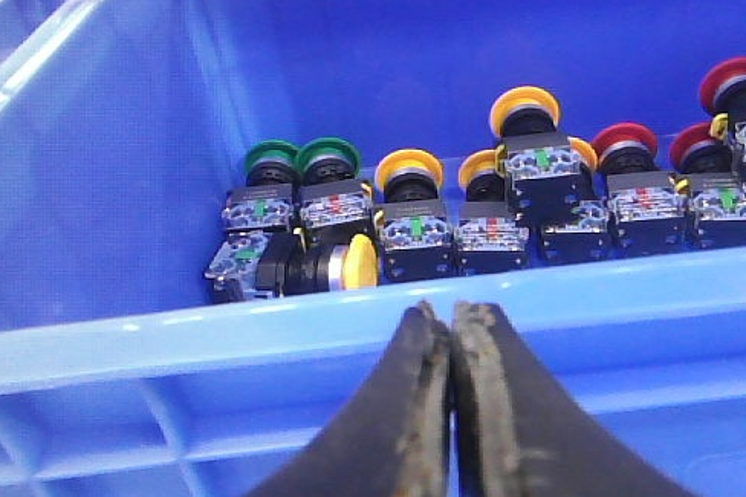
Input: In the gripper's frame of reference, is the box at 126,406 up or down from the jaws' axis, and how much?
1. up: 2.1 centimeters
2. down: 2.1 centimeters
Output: 2. down: 2.1 centimeters
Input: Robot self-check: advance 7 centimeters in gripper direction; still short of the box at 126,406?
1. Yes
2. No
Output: 2. No
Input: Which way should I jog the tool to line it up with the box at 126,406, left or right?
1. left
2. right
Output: 1. left
